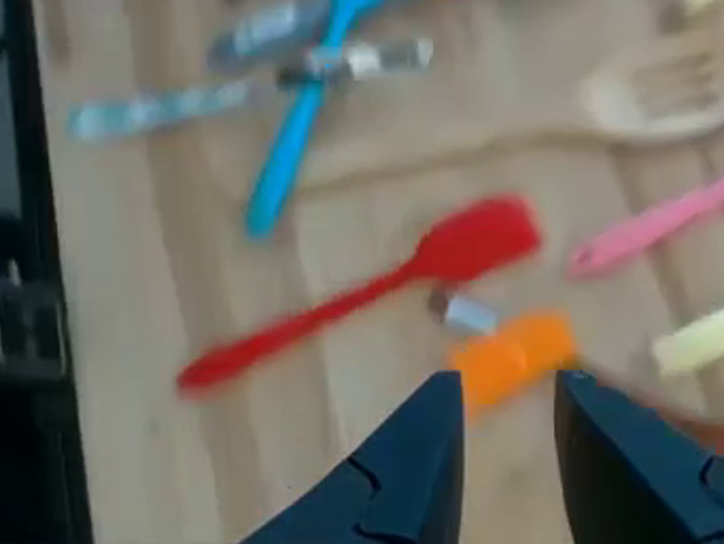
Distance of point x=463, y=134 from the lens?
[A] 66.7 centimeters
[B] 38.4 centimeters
[B]

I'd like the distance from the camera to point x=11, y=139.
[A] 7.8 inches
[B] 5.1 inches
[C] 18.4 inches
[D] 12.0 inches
[C]

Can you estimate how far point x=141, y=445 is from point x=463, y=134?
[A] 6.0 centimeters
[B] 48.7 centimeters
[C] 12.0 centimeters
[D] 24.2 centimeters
[D]

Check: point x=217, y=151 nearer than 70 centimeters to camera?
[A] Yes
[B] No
[A]

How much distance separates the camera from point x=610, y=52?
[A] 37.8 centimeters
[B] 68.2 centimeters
[A]

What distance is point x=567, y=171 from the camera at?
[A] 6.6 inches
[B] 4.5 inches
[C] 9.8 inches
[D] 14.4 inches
[D]

